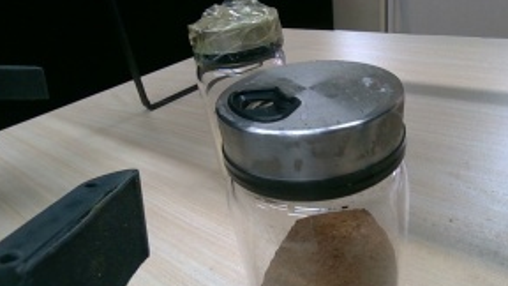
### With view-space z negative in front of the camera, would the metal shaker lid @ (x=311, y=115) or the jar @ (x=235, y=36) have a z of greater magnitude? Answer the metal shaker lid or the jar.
The jar.

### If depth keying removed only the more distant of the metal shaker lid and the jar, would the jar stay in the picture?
No.

